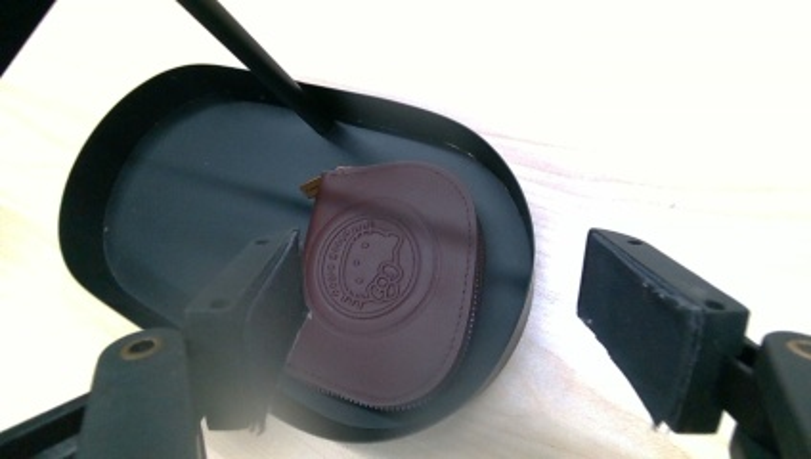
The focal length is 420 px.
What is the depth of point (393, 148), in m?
0.229
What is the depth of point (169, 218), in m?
0.265
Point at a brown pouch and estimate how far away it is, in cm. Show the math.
Pixel: (393, 245)
Endpoints: (371, 407), (407, 163)
Size in the image = √((407 - 371)² + (407 - 163)²) = 247 px
True size ≈ 10.6 cm
Depth = focal length · true size / size in the image = 420 · 10.6 / 247 = 18.0 cm
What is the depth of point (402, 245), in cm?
18.2
